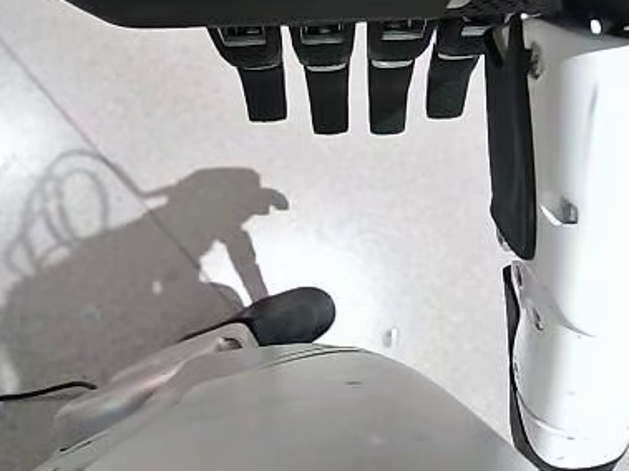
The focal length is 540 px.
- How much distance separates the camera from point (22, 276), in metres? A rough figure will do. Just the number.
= 0.50
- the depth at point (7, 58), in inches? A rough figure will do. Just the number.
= 19
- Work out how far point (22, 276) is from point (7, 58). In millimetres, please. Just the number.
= 201
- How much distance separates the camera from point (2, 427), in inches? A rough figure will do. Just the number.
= 20
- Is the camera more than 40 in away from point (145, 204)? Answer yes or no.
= no
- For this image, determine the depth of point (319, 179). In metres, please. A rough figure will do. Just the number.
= 0.51
